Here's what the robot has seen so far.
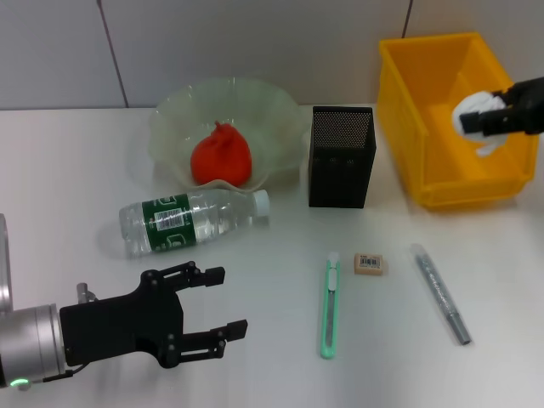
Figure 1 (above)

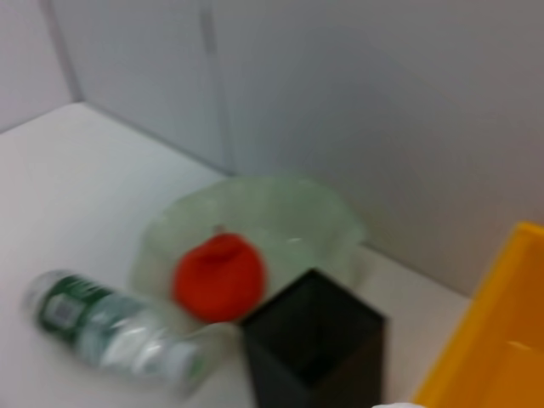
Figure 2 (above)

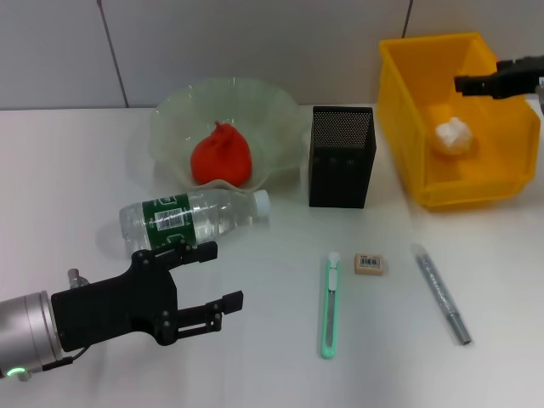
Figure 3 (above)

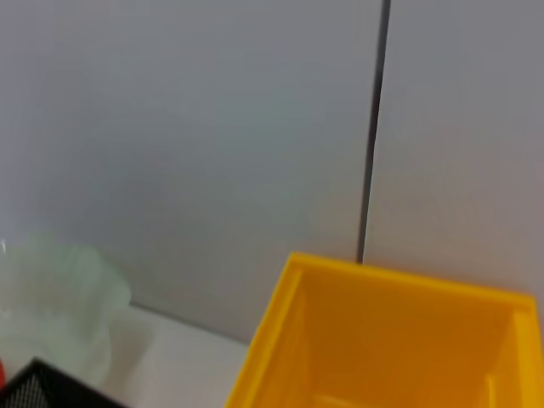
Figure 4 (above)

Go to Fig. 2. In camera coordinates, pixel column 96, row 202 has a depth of 65.7 cm.
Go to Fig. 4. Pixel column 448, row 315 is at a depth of 30.8 cm.
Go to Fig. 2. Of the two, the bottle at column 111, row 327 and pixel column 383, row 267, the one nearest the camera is the bottle at column 111, row 327.
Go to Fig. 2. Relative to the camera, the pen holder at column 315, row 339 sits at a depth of 41.2 cm.
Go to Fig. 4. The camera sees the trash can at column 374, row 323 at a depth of 33.2 cm.
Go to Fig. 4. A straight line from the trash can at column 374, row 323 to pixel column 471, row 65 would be 16.9 cm long.
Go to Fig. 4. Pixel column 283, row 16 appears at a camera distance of 26.5 cm.
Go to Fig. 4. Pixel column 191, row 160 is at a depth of 34.3 cm.
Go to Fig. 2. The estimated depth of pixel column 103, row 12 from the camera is 69.0 cm.
